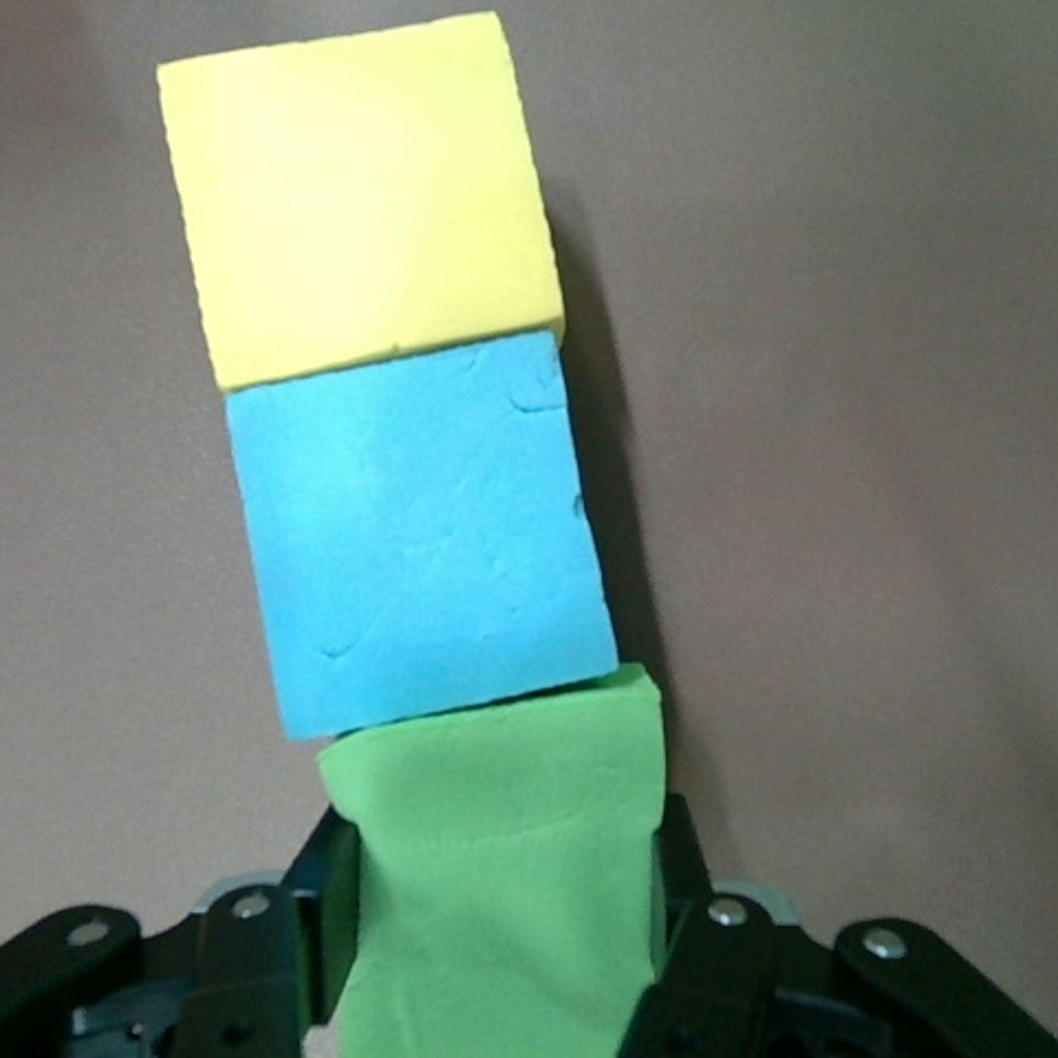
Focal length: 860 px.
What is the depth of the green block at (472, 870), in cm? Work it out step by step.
Actual size ≈ 4.8 cm
Endpoints: (363, 878), (658, 859)
Size in pixels = √((658 - 363)² + (878 - 859)²) = 296 px
Depth = focal length × actual size / size in pixels = 860 × 4.8 / 296 = 13.9 cm
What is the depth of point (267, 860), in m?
0.200
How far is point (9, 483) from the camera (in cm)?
20.2
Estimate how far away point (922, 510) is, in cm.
20.9
